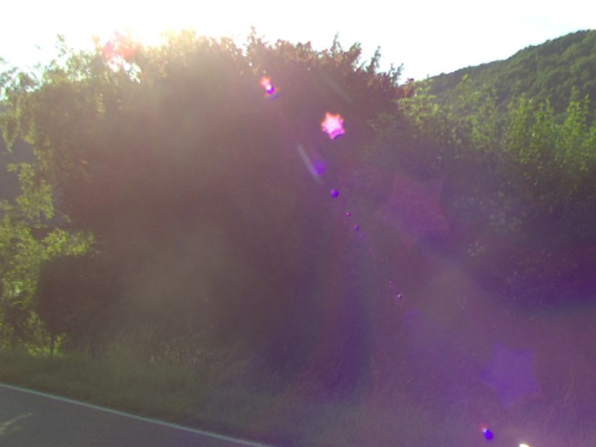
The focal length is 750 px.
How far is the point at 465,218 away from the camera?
1025 cm

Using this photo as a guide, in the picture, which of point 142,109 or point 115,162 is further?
point 142,109

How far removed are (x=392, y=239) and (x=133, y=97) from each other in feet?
29.3

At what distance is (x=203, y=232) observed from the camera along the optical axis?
542 inches

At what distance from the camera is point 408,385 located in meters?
11.3

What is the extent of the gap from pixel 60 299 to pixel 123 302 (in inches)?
164

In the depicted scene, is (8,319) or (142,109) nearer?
(142,109)

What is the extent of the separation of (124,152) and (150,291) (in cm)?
294

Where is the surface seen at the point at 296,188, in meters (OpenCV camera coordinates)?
(0.01, -0.60, 13.59)

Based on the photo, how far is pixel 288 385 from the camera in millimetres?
13245

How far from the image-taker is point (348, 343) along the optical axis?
1248 centimetres

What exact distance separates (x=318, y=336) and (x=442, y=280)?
131 inches

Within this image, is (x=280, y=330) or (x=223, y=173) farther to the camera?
(x=223, y=173)

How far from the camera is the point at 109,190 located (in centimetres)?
1499

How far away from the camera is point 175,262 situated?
46.3 feet

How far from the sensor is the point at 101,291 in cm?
1528

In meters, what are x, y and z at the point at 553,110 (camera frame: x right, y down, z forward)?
(3.20, -1.38, 9.22)

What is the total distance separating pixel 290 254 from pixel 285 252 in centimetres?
10

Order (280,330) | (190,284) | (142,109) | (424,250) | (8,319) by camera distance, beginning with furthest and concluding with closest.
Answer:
(8,319) > (142,109) > (190,284) > (280,330) > (424,250)

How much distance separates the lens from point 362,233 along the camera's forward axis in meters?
10.9

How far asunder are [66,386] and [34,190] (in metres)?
15.1

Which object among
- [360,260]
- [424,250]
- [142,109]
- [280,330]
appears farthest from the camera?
[142,109]

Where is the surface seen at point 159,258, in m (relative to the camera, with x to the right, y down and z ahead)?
(-2.41, 0.60, 13.63)
